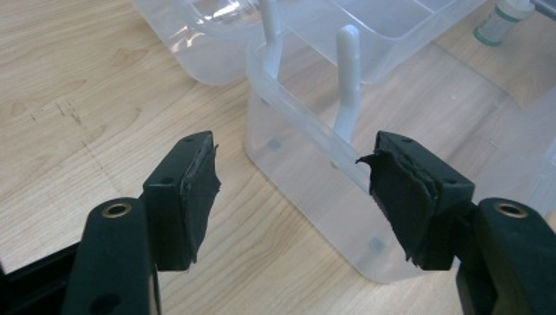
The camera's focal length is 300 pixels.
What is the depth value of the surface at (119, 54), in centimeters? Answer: Around 30.0cm
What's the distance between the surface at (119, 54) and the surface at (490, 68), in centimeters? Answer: Around 44.0cm
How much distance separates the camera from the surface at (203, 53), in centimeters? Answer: Around 30.2cm
